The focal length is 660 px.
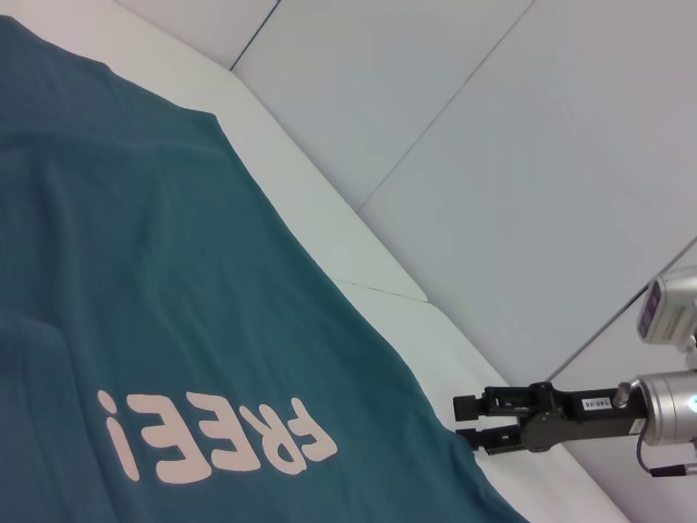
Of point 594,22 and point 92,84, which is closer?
point 92,84

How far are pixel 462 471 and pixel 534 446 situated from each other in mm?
104

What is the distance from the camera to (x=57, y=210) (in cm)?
41.7

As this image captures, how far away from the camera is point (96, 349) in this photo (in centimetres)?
34.5

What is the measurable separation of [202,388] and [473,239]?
605 millimetres

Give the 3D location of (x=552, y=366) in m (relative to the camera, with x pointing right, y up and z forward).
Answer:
(0.266, -0.127, 0.841)

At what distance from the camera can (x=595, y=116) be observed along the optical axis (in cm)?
84.1

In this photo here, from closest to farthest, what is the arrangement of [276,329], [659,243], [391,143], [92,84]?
[276,329] < [92,84] < [659,243] < [391,143]

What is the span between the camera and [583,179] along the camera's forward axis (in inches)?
33.19

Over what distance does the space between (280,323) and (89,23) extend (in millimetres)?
505

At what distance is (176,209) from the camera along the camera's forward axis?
55.1 centimetres

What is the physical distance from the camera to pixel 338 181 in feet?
3.47

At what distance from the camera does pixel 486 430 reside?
0.59m

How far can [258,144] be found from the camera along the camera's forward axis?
36.42 inches

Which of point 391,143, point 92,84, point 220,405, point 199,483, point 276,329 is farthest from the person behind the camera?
point 391,143

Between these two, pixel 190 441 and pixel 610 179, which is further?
pixel 610 179

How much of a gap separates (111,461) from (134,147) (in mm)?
344

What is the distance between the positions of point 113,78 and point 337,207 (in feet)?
1.23

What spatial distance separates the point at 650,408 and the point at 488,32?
595 millimetres

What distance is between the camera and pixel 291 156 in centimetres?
101.2

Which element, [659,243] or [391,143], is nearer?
[659,243]

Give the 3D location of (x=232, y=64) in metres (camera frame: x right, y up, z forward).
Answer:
(-0.192, 0.356, 1.179)

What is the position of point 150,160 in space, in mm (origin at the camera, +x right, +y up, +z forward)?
(-167, 92, 583)
